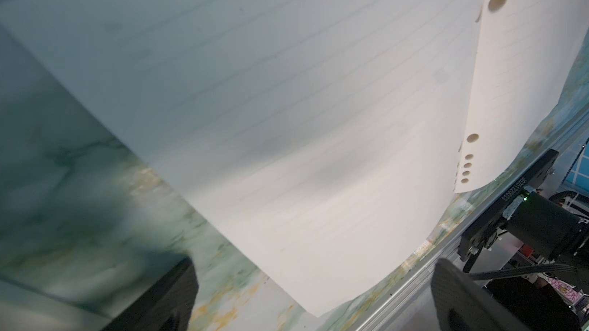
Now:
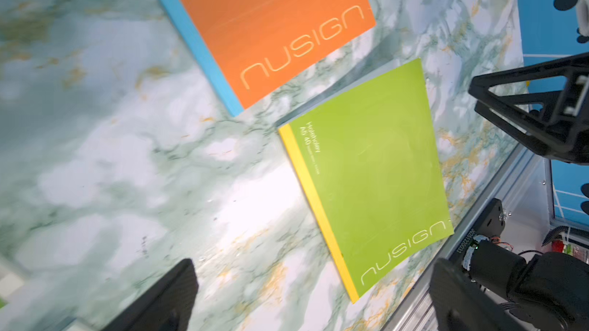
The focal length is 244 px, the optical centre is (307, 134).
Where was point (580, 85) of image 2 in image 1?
moved
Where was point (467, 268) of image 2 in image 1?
[507, 217]
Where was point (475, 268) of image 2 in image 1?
[517, 220]
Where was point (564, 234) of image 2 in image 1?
[568, 199]
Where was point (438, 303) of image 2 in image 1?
on the gripper
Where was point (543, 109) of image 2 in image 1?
moved
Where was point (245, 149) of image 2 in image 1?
out of view
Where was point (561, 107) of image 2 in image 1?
moved
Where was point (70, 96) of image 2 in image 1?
out of view
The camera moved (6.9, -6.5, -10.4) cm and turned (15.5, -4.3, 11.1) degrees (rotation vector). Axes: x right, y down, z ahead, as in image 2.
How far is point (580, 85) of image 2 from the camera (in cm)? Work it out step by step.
Match in image 1: it moved, so can't triangulate
Depth by eye ≈ 16.6 cm
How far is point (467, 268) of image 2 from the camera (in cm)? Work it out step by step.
Match in image 1: (507, 217)
Lens distortion: small, but non-square pixels can throw off triangulation
Depth by eye ≈ 37.7 cm
